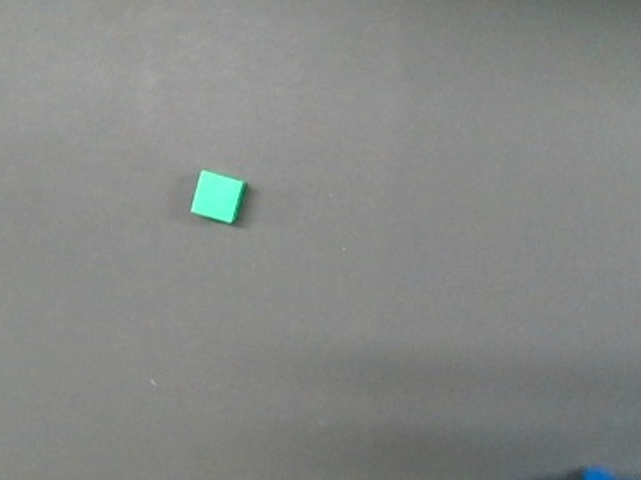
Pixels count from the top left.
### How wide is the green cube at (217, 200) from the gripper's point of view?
~3.7 cm

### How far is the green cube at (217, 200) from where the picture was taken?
~55.1 cm

